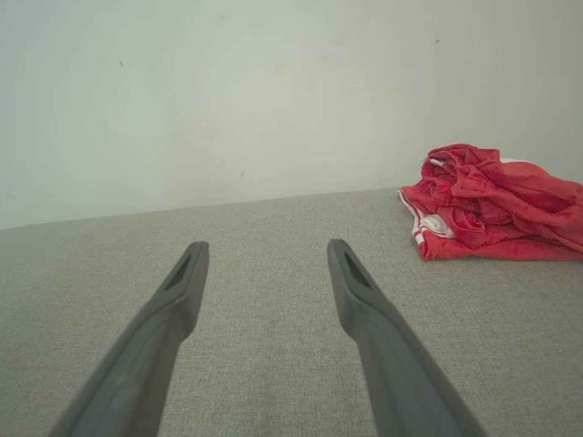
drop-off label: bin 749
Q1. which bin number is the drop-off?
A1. Bin 749

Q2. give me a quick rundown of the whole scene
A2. Two dark gripper fingers reach in from the bottom over a flat grey surface that's mostly empty. A piece of red fabric with white trim sits at the right, partly cut off by the frame edge. Behind it is a plain pale wall with a few small dark marks.

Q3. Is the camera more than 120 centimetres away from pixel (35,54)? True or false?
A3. False.

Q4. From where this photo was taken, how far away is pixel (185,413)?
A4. 18.7 centimetres.

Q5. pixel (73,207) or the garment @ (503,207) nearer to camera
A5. The garment @ (503,207).

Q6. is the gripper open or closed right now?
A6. It's open

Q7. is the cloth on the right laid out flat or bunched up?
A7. It's bunched up in a crumpled pile.

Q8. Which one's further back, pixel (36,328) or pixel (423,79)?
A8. Pixel (423,79).

